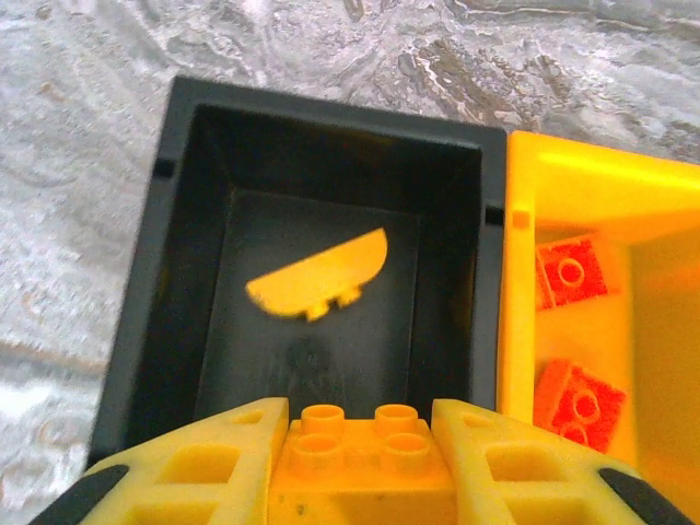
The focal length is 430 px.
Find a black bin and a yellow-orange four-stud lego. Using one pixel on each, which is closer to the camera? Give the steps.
Black bin: pixel (317, 366), depth ≈ 20.5 cm
Yellow-orange four-stud lego: pixel (361, 448), depth ≈ 6.9 cm
Depths: 6.9 < 20.5
Closer to the camera: yellow-orange four-stud lego
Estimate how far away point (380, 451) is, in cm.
6.8
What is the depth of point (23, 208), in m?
0.21
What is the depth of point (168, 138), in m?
0.14
